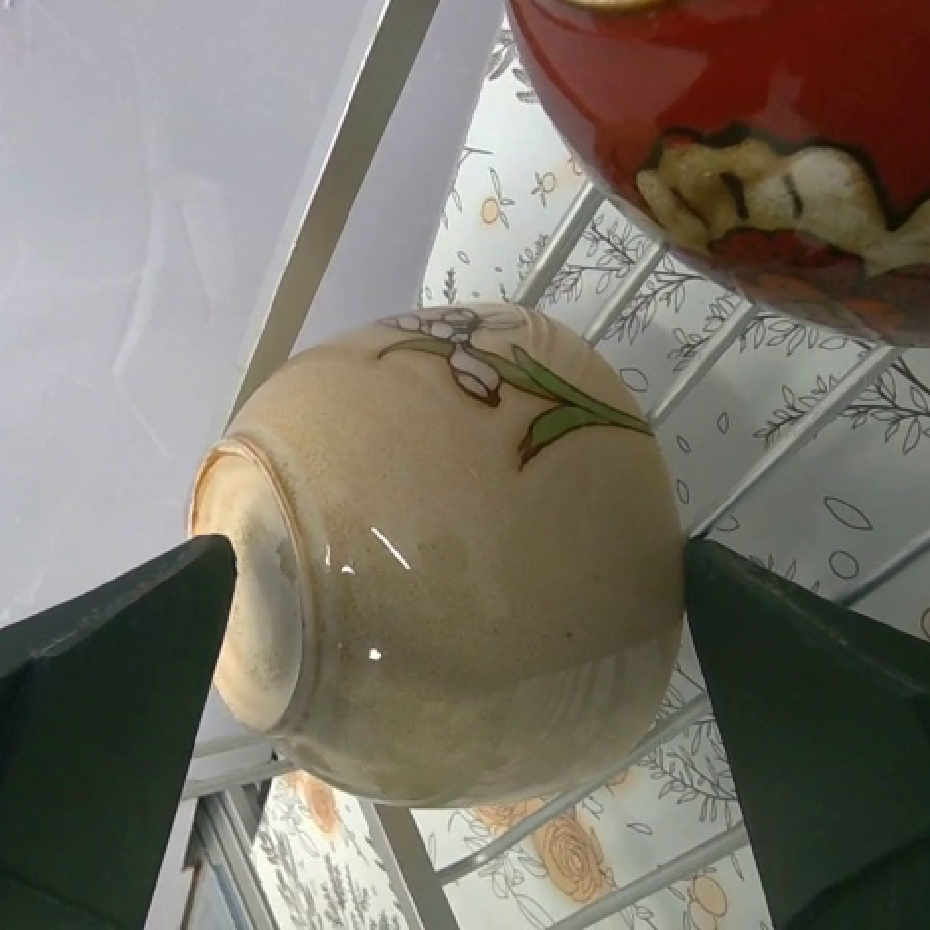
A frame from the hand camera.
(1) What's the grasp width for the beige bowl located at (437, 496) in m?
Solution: In reality, the beige bowl located at (437, 496) is 0.084m wide.
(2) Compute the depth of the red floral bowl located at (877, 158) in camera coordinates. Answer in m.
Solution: The z-distance from the camera to the red floral bowl located at (877, 158) is 0.069m.
